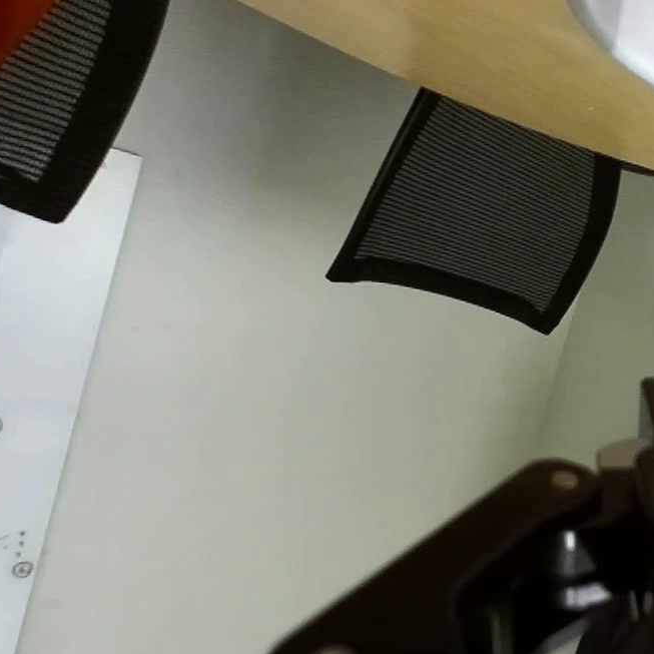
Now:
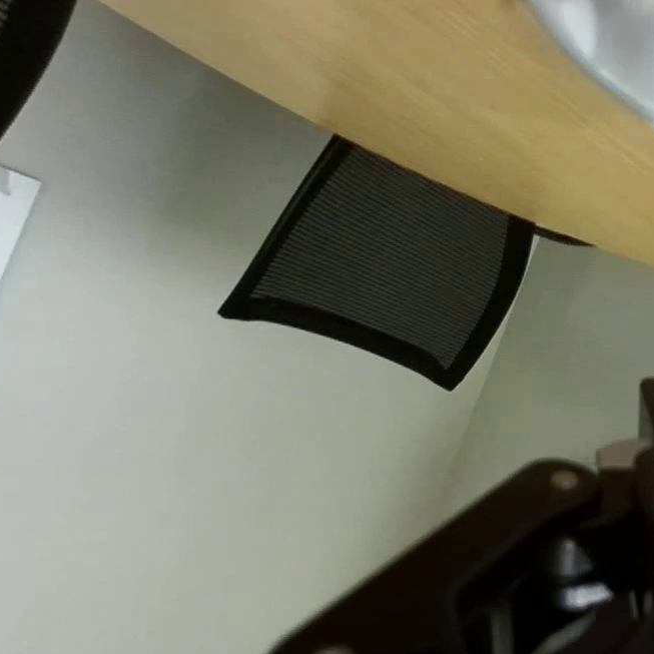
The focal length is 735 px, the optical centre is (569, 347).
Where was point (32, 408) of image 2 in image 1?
[160, 375]
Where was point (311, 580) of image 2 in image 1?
[424, 520]
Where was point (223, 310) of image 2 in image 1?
[330, 274]
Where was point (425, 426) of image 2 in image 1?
[518, 368]
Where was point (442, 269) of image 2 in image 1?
[533, 215]
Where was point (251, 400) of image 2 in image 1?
[354, 354]
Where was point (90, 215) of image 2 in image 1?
[191, 187]
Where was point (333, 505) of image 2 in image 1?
[437, 449]
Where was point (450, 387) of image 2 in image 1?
[546, 331]
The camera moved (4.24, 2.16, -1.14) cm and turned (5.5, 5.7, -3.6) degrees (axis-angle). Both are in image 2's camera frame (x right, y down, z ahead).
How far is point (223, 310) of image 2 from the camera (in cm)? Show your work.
In image 1: (330, 274)
Lens distortion: small
Without the rotation = (330, 274) rotated by (-5.5, -5.7, 3.6) degrees = (251, 326)
Shift in x = 251 − 223 = 28 px
Pixels from centre = 251 − 569 = -318 px
Depth = (focal length × move right − pixels from centre × move ahead) ÷ shift = (735 × 4.24 − (-318) × (-1.14)) ÷ 28 = (3116.4 − 362.52) ÷ 28 = 2753.88 ÷ 28 = 98.4 cm
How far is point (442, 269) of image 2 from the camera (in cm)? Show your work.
In image 1: (533, 215)
Lens distortion: small
Without the rotation = (533, 215) rotated by (-5.5, -5.7, 3.6) degrees = (466, 282)
Shift in x = 466 − 442 = 24 px
Pixels from centre = 466 − 569 = -103 px
Depth = (focal length × move right − pixels from centre × move ahead) ÷ shift = (735 × 4.24 − (-103) × (-1.14)) ÷ 24 = (3116.4 − 117.42) ÷ 24 = 2998.98 ÷ 24 = 125.0 cm
